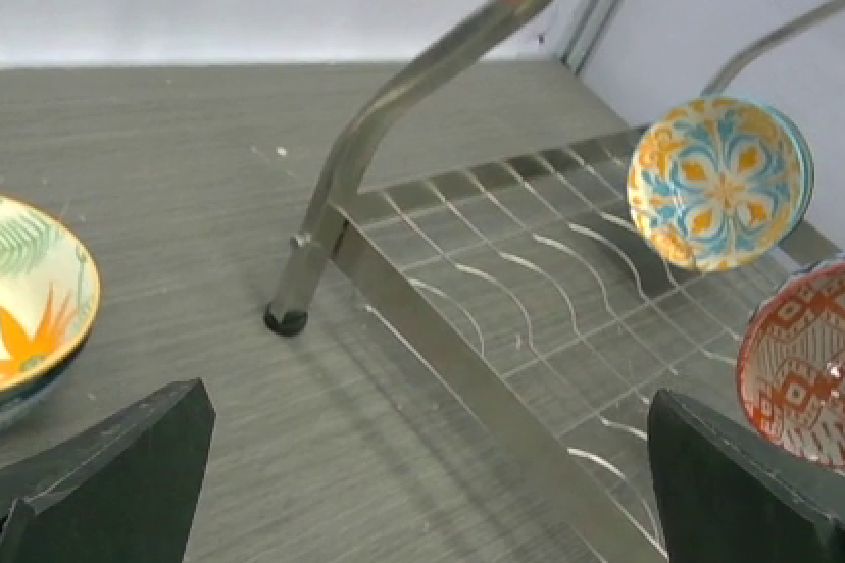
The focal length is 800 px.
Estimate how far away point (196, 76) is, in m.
0.581
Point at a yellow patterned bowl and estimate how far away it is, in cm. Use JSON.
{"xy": [721, 172], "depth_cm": 58.9}
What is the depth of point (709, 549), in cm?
11.7
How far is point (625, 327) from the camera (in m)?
0.557
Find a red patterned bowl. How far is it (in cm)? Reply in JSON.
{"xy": [835, 351], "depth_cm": 39.5}
